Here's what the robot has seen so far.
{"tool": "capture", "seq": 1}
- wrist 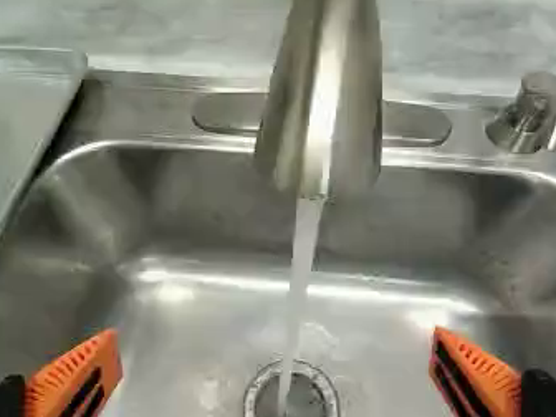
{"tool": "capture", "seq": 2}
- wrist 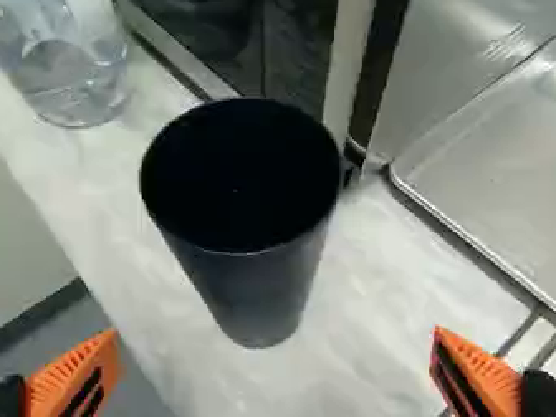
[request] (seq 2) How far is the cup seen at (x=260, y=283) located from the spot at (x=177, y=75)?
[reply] 14.3 inches
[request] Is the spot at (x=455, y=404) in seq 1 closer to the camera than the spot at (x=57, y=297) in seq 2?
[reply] Yes
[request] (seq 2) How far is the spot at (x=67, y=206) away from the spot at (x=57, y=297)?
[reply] 37.6 inches
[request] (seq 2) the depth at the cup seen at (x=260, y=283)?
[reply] 6.9 inches
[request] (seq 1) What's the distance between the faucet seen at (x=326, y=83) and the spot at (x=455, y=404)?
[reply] 5.3 inches
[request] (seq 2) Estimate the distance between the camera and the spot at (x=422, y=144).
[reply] 14.8 inches
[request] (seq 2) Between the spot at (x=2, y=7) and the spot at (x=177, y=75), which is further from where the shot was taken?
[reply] The spot at (x=177, y=75)
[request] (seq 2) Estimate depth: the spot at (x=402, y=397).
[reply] 10.5 inches
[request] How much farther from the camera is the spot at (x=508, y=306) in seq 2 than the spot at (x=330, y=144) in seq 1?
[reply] 6.2 inches
